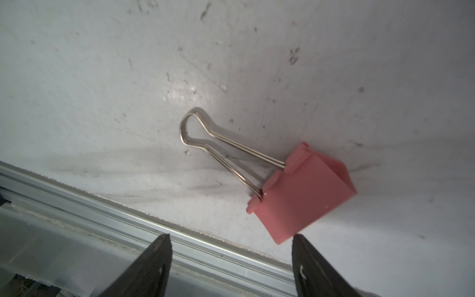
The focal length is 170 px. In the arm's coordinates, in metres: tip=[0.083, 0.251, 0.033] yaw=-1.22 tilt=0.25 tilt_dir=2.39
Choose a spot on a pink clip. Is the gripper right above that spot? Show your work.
Pink clip: at (303, 195)
Spot straight below the gripper: (240, 211)
Error right in the picture ≈ 0.031 m
Error up in the picture ≈ 0.035 m
Picture right, in the arm's axes = (cos(yaw), sin(yaw)) = (cos(-1.22), sin(-1.22)) = (0.344, -0.939)
Picture up, in the arm's axes = (-sin(yaw), cos(yaw)) = (0.939, 0.344)
Move = error right · picture right + error up · picture up = 0.031 · (0.344, -0.939) + 0.035 · (0.939, 0.344) = (0.044, -0.017) m
Target = tip + move = (0.083, 0.251) + (0.044, -0.017) = (0.127, 0.234) m
Length of the move = √(0.044² + (-0.017)²) = 0.047 m
Lined up (within 0.02 m)? 0.047 ≥ 0.02, so no
